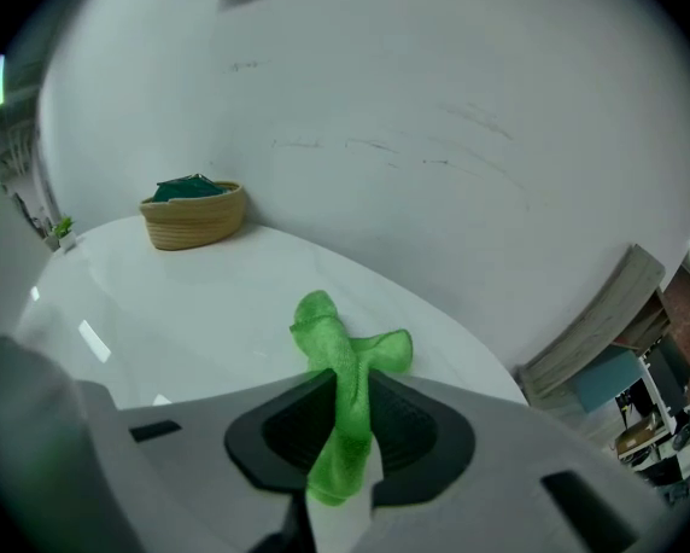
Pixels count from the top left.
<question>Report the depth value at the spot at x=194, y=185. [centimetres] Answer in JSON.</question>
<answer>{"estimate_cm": 27.1}</answer>
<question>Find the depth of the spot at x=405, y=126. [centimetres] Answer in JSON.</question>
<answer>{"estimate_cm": 22.4}</answer>
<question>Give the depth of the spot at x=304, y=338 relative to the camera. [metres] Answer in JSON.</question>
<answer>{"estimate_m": 0.126}</answer>
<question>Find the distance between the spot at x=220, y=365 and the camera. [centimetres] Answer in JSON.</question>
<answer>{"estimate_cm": 14.7}</answer>
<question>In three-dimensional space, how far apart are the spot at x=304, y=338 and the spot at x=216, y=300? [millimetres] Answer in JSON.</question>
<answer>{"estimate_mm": 159}</answer>
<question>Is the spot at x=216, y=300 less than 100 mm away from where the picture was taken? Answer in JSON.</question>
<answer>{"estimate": false}</answer>
